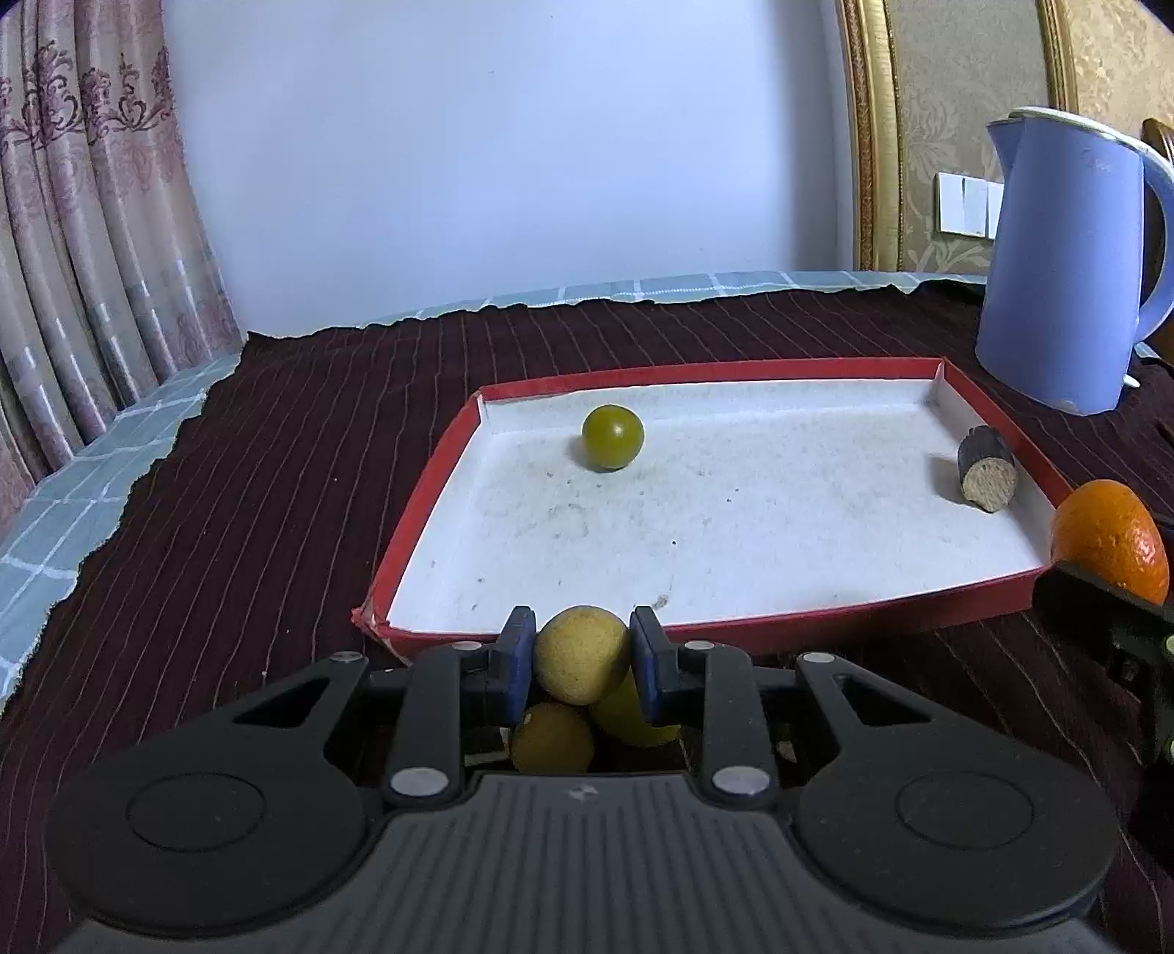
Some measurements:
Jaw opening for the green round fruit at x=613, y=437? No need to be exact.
3 centimetres
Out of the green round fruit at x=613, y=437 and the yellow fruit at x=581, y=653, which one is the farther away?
the green round fruit
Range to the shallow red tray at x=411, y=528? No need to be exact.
24 centimetres
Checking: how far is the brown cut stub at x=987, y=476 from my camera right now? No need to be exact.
22 centimetres
